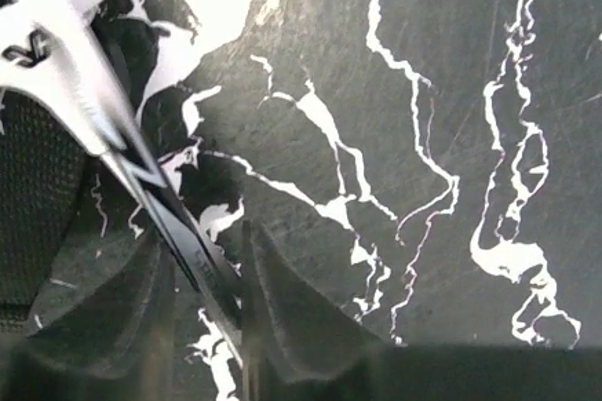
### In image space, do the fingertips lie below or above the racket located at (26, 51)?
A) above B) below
B

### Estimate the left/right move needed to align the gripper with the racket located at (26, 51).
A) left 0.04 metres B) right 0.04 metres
A

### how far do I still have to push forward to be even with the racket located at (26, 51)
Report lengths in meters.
0.01 metres

